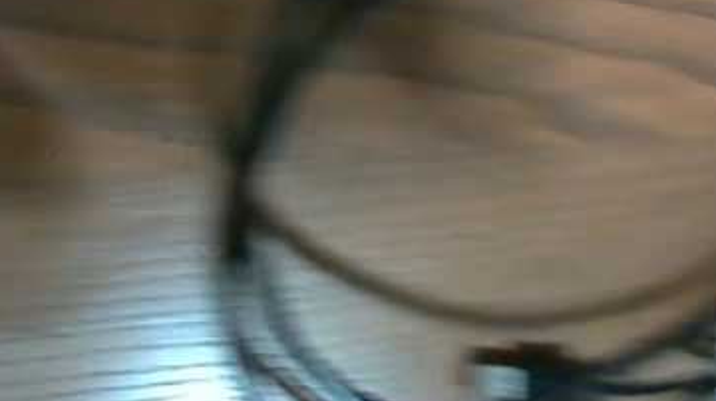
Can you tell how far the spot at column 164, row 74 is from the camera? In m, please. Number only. 0.136
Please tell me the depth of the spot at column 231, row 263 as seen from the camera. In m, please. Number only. 0.147
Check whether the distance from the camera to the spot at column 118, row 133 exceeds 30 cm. no
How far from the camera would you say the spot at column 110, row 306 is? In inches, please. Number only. 5.5
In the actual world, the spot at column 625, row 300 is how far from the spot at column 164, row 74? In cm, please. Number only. 13.7
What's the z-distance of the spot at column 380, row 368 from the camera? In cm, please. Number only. 16.3
